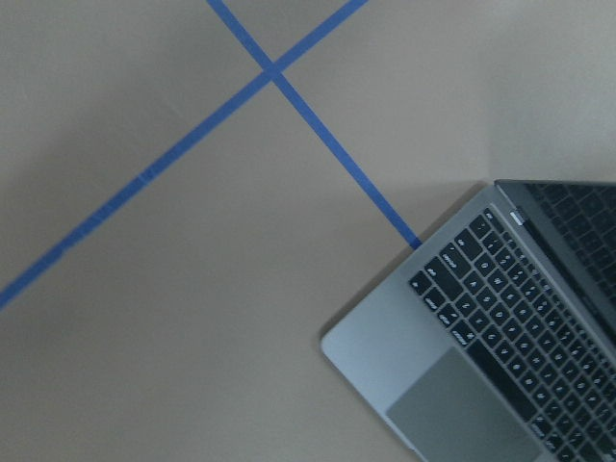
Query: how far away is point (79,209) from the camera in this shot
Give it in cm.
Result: About 34.6 cm from the camera.
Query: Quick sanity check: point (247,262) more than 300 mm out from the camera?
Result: Yes.
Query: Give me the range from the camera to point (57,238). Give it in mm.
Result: 343 mm from the camera.
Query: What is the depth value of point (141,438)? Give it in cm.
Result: 35.7 cm or so.
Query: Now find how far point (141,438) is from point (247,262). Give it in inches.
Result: The distance is about 6.5 in.
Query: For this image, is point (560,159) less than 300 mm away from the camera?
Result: No.
